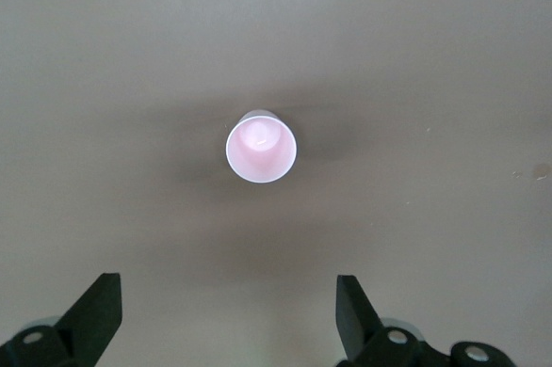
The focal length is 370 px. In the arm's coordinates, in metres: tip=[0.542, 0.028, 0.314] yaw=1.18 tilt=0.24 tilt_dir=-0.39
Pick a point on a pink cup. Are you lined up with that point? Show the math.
Pink cup: at (260, 145)
Where the gripper would land: (244, 116)
Offset right in the picture: about 0.020 m
Offset up in the picture: about -0.043 m
Picture right, in the arm's axes = (cos(yaw), sin(yaw)) = (cos(1.18), sin(1.18)) = (0.381, 0.925)
Picture up, in the arm's axes = (-sin(yaw), cos(yaw)) = (-0.925, 0.381)
Move = offset right * picture right + offset up * picture up = 0.020 * (0.381, 0.925) + (-0.043) * (-0.925, 0.381) = (0.047, 0.002) m
Target = tip + move = (0.542, 0.028) + (0.047, 0.002) = (0.589, 0.030) m
Length of the move = sqrt(0.047^2 + 0.002^2) = 0.047 m
Lined up (within 0.02 m)? 0.047 >= 0.02, so no
